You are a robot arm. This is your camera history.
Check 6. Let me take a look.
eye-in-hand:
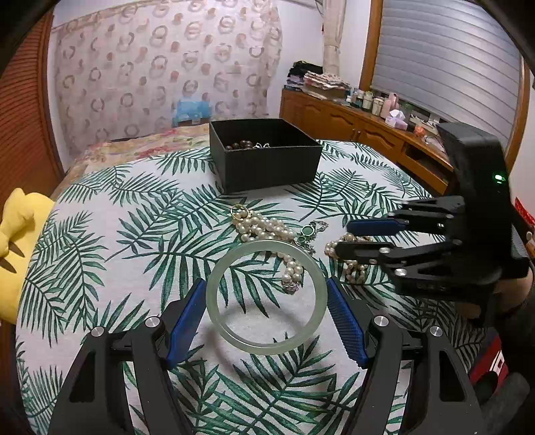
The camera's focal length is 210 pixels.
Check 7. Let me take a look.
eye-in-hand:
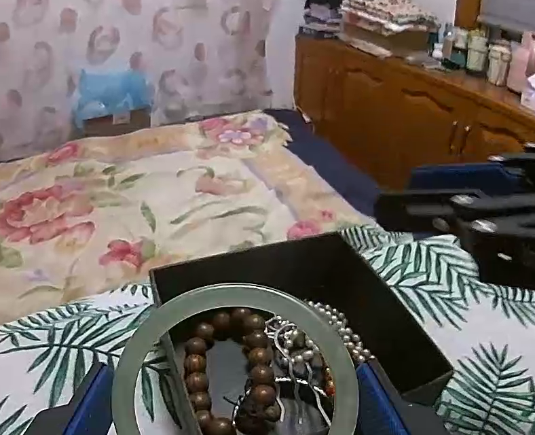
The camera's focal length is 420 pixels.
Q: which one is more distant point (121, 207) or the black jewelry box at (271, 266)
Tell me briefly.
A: Point (121, 207) is more distant.
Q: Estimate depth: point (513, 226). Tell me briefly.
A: About 115 mm from the camera.
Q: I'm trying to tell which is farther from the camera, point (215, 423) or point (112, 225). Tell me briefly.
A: Point (112, 225), it's more distant.
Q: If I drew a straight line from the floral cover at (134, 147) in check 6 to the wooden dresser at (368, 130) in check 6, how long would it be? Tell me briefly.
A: Looks like 1553 mm.
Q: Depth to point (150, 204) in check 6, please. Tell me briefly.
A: Approximately 218 mm.
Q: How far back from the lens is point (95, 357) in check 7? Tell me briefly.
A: Somewhere near 245 mm.
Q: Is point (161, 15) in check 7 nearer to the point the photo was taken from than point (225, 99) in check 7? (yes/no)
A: Yes
